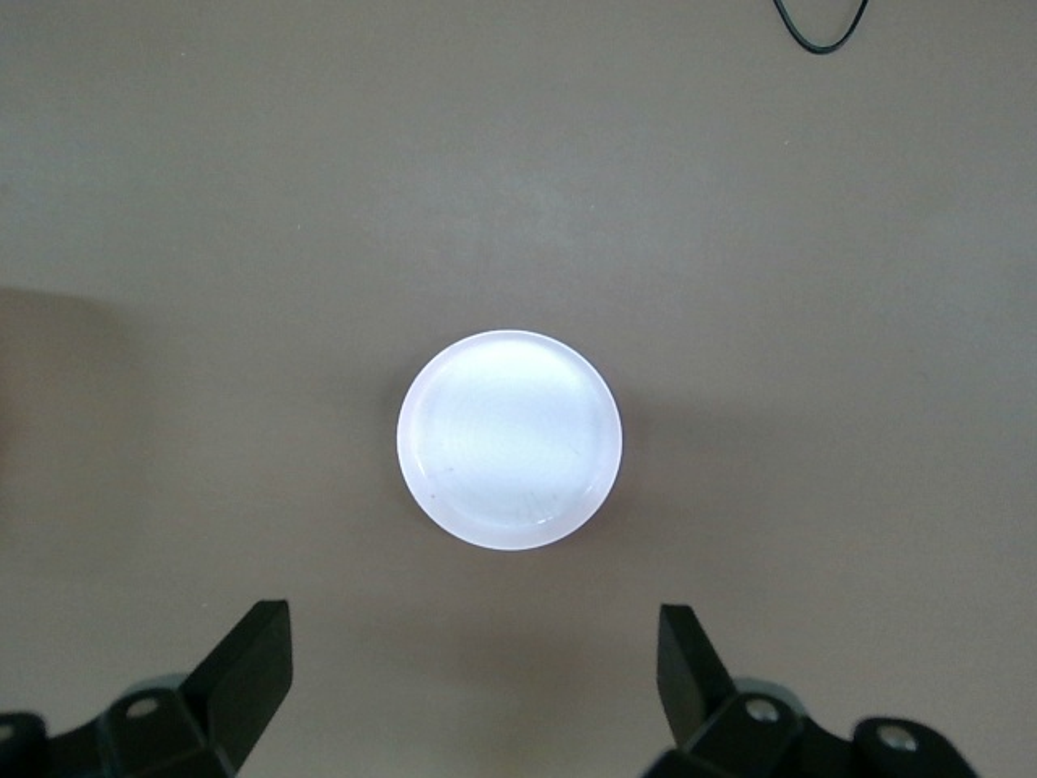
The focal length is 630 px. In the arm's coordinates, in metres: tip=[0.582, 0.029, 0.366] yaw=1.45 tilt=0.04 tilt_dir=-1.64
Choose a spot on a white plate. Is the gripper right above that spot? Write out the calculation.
White plate: at (509, 433)
Going straight down, the gripper lands at: (524, 410)
Gap right in the image ≈ -0.013 m
Gap up in the image ≈ -0.020 m
Image right, in the arm's axes = (cos(yaw), sin(yaw)) = (cos(1.45), sin(1.45)) = (0.121, 0.993)
Image up, in the arm's axes = (-sin(yaw), cos(yaw)) = (-0.993, 0.121)
Move = gap right * image right + gap up * image up = -0.013 * (0.121, 0.993) + (-0.020) * (-0.993, 0.121) = (0.018, -0.015) m
Target = tip + move = (0.582, 0.029) + (0.018, -0.015) = (0.600, 0.014) m
Length of the move = sqrt(0.018^2 + (-0.015)^2) = 0.023 m
Lined up (within 0.02 m)? 0.023 >= 0.02, so no
